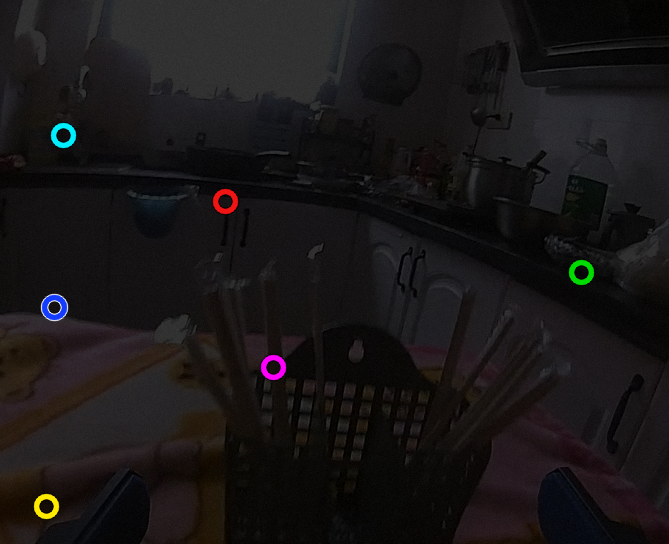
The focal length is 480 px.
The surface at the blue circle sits 139.7 cm from the camera.
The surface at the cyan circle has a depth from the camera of 161.9 cm.
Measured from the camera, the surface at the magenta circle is 32.4 cm away.
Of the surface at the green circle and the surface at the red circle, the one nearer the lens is the surface at the green circle.
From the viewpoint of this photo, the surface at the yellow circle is 28.7 cm away.
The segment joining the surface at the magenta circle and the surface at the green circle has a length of 67.8 cm.
